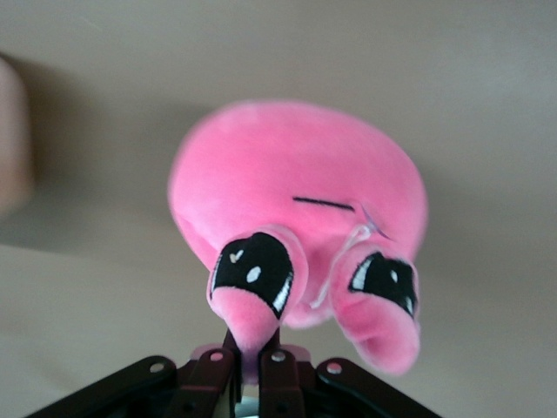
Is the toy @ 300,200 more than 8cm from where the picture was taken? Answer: Yes.
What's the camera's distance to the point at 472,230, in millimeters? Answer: Approximately 456mm.
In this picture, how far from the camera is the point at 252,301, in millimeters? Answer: Approximately 129mm.
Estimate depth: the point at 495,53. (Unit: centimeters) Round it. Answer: It's about 38cm away.
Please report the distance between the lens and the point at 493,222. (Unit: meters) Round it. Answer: It's about 0.45m away.
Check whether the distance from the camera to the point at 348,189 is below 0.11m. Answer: No.
